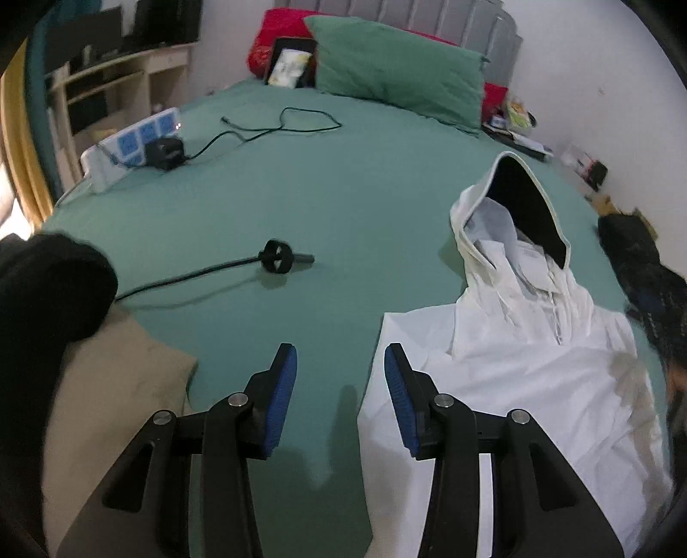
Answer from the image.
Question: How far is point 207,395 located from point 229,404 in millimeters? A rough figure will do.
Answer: 86 mm.

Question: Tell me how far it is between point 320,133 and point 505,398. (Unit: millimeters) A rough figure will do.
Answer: 494 mm.

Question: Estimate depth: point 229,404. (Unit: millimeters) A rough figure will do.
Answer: 71 mm.

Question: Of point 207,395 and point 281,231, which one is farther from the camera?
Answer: Point 281,231.

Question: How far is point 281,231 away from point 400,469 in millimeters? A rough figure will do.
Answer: 215 mm.

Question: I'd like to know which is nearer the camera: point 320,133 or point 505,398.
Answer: Point 505,398.

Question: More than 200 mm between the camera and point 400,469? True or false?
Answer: False.

